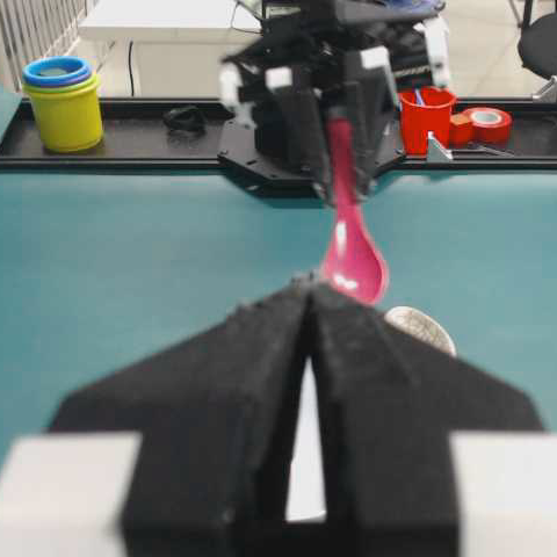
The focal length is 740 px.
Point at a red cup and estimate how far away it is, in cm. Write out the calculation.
Location: (426, 116)
Edges: (400, 123), (449, 121)
Apparent span = √((449 − 400)² + (123 − 121)²) = 49 px
Actual span ≈ 5.6 cm
Distance from the camera = focal length × actual span / apparent span = 740 × 5.6 / 49 = 84.6 cm
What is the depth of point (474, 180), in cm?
81.3
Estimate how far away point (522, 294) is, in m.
0.65
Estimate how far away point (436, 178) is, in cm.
81.9
